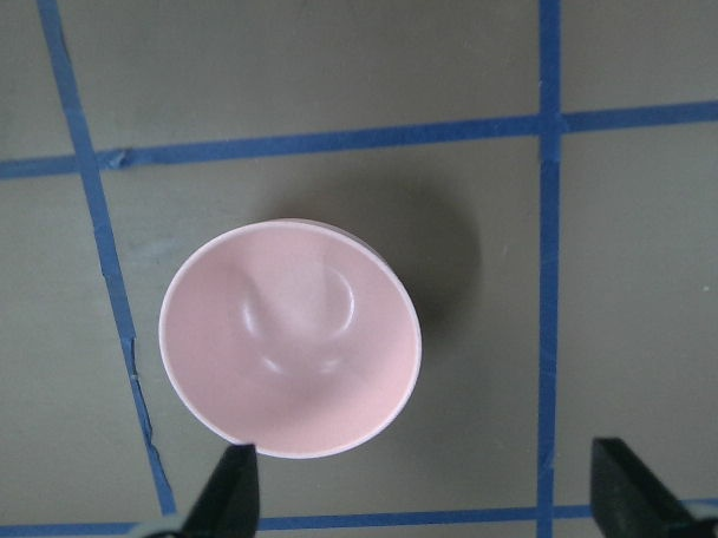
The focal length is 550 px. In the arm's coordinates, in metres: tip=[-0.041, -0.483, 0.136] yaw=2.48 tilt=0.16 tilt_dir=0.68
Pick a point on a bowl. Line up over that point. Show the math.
Bowl: pixel (289, 326)
Spot straight below the gripper: (415, 334)
Gap right in the picture ≈ -0.069 m
Gap up in the picture ≈ -0.016 m
Picture right, in the arm's axes = (cos(yaw), sin(yaw)) = (cos(2.48), sin(2.48)) = (-0.789, 0.614)
Picture up, in the arm's axes = (-sin(yaw), cos(yaw)) = (-0.614, -0.789)
Move = gap right × picture right + gap up × picture up = -0.069 × (-0.789, 0.614) + (-0.016) × (-0.614, -0.789) = (0.064, -0.030) m
Goal = tip + move = (-0.041, -0.483) + (0.064, -0.030) = (0.023, -0.513) m
Length of the move = √(0.064² + (-0.030)²) = 0.071 m
Lined up to begin with (within 0.02 m)? 0.071 ≥ 0.02, so no
